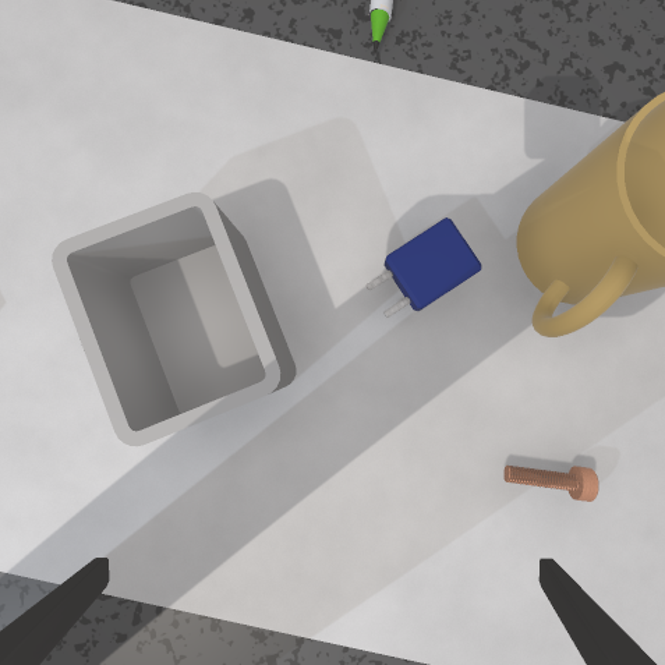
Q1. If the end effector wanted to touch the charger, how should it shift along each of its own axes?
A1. Should be 4.6 cm to the right, 7.8 cm up and 16.4 cm forward.

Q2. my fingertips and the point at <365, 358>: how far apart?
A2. Looks like 17.6 cm.

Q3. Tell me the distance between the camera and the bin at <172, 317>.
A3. 27.7 cm or so.

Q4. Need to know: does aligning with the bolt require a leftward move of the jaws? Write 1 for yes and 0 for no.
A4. 0

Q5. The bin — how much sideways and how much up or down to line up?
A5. Needs 10.4 cm to the left and 4.9 cm up to point at the bin.

